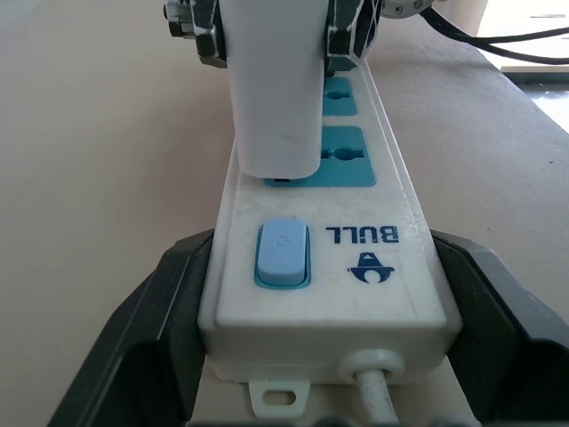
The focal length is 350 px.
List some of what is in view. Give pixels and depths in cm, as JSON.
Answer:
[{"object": "power strip", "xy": [373, 213], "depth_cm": 9.6}, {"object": "pale blue switch", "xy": [283, 253], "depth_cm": 8.2}]

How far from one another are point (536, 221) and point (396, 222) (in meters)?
0.084

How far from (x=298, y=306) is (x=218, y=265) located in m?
0.022

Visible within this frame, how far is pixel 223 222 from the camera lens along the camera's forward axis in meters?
0.096

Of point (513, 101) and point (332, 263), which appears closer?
point (332, 263)

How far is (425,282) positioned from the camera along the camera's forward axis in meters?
0.079

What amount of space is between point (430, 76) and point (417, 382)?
0.672 ft

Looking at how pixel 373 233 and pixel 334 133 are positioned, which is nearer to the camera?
pixel 373 233

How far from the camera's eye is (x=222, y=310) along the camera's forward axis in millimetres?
75

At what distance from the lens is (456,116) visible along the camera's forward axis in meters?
0.195

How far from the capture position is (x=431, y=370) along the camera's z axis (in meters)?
0.085

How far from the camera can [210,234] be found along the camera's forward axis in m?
0.096

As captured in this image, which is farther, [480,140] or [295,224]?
[480,140]

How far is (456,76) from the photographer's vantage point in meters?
0.232

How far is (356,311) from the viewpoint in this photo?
75 mm

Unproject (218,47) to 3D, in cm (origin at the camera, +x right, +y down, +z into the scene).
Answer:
(-1.4, -3.6, 7.5)

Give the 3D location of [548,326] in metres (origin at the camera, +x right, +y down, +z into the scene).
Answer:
(0.046, 0.019, 0.060)

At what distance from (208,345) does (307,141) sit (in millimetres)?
55
